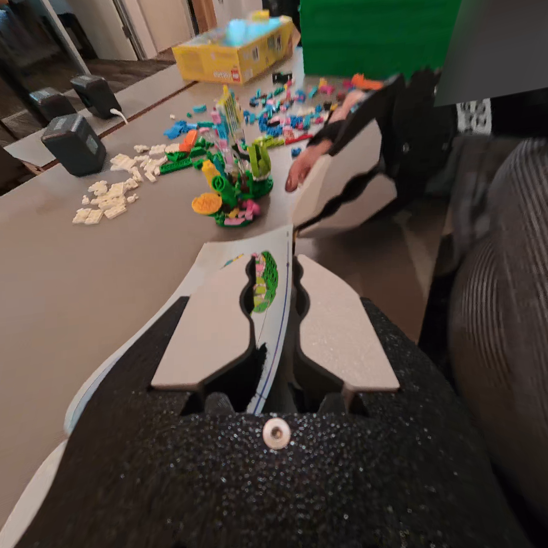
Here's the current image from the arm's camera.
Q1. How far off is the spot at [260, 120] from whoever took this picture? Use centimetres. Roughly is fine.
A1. 41

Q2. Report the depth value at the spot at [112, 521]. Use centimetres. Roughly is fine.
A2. 4

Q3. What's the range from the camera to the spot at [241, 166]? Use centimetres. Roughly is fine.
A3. 26

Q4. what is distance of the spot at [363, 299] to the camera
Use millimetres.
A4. 94

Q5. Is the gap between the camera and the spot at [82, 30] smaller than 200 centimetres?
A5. no

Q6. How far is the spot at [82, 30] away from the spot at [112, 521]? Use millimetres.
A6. 5912

